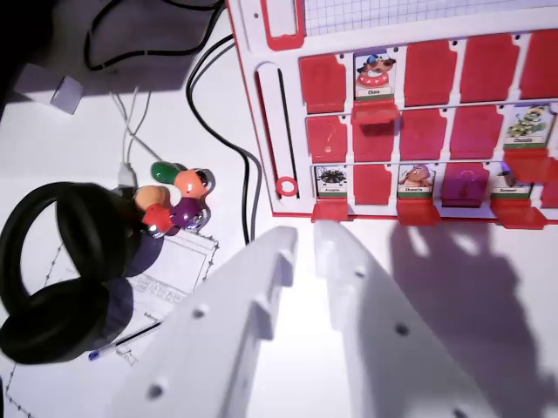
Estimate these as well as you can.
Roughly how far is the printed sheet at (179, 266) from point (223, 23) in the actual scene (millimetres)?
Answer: 264 mm
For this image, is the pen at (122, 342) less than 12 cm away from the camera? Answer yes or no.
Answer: no
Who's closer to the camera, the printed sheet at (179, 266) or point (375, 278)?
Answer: point (375, 278)
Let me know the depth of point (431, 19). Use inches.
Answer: 6 in
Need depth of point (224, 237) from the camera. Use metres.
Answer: 0.29 m
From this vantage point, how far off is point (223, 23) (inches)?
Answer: 13 in
